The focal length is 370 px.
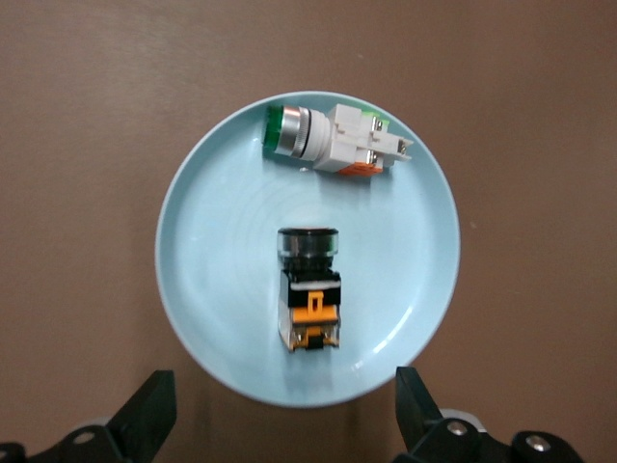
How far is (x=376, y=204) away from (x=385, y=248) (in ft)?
0.10

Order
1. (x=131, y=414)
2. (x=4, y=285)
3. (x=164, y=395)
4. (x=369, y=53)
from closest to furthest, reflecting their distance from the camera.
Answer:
1. (x=131, y=414)
2. (x=164, y=395)
3. (x=4, y=285)
4. (x=369, y=53)

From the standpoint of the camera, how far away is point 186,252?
0.698 feet

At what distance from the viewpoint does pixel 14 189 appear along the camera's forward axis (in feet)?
0.63

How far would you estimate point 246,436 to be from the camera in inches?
9.20

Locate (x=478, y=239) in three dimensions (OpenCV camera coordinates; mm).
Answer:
(122, 3, 271)

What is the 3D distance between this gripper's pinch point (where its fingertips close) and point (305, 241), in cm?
7.4

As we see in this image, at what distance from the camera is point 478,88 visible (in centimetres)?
26.4

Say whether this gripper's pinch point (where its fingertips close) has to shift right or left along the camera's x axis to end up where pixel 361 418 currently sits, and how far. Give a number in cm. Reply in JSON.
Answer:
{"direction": "right", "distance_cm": 4.4}

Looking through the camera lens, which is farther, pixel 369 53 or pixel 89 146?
pixel 369 53

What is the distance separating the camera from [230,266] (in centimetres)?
22.2

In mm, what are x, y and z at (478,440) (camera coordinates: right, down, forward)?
(45, 55, 99)

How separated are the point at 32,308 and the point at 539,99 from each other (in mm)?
359

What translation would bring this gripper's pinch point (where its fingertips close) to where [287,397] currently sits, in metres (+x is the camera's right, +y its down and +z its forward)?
(-0.004, 0.036, 0.062)

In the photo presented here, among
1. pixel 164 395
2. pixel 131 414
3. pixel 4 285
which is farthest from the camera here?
pixel 4 285

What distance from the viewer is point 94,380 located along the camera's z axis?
0.21 meters

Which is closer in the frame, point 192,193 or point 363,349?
point 192,193

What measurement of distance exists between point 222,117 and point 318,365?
164 mm

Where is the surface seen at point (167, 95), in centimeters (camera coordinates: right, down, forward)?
(-8.1, -7.9, 20.9)

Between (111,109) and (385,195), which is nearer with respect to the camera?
(111,109)

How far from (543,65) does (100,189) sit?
1.036 feet

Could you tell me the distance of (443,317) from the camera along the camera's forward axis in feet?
0.88

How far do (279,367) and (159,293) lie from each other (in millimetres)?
85

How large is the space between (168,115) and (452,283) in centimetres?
20.3

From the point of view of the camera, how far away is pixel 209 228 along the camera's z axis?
21.6 centimetres

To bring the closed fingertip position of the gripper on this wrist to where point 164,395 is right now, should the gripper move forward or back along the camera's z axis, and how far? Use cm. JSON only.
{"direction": "back", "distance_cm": 2.5}

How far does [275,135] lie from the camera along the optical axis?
200 millimetres
